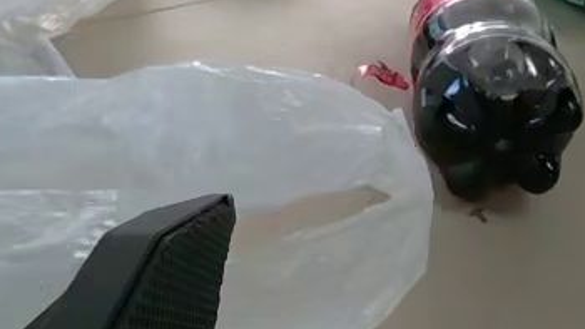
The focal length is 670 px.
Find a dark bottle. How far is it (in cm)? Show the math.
Position in the image: (497, 97)
Edge pixels: (416, 87), (572, 72)
Apparent size = sqrt((572 - 416)^2 + (87 - 72)^2) = 157 px
Actual size ≈ 5.6 cm
Distance from the camera = focal length * actual size / apparent size = 670 * 5.6 / 157 = 23.9 cm
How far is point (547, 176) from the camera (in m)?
0.24
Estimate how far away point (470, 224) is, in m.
0.23
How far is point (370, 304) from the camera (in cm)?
17.2
